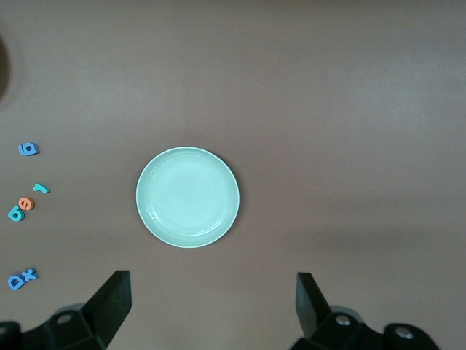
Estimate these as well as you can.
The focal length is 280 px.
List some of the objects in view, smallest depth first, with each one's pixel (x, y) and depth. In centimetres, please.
- blue plastic letter: [28, 149]; 55.9 cm
- mint green plate: [187, 197]; 56.2 cm
- blue plastic letter: [38, 187]; 56.5 cm
- orange plastic letter: [25, 203]; 57.0 cm
- blue plastic letter: [16, 214]; 57.8 cm
- blue plastic letter: [30, 274]; 59.4 cm
- blue plastic letter: [20, 282]; 59.7 cm

